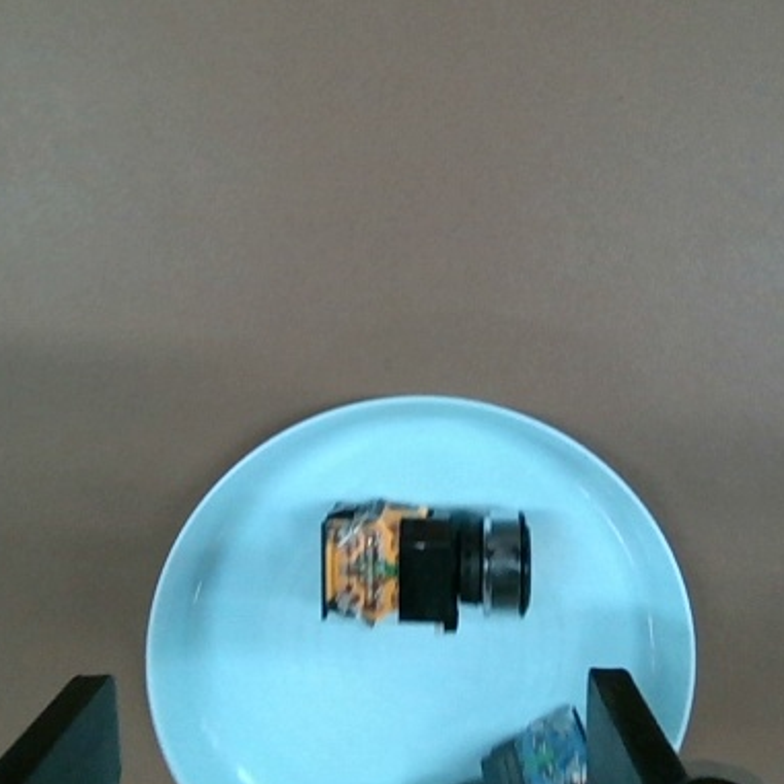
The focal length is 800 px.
(1) How far apart sideways are the gripper tips and the round pale-blue plastic dish at pixel (237, 708), and in what direction (cm)?
Solution: Left by 5.1 centimetres.
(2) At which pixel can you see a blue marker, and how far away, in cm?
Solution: This image doesn't seem to have a blue marker in it.
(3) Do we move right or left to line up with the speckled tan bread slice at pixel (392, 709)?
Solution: I can't tell, because I don't see any speckled tan bread slice.
